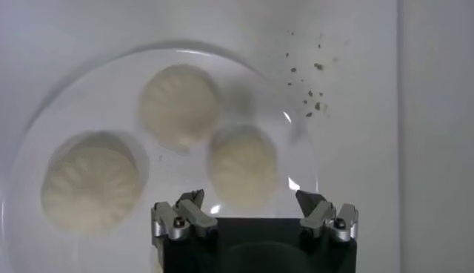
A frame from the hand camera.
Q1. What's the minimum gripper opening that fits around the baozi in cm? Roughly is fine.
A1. The breadth of the baozi is about 8 centimeters.

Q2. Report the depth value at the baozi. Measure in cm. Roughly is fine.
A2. Seen from the camera, the baozi lies at a depth of 29 centimeters.

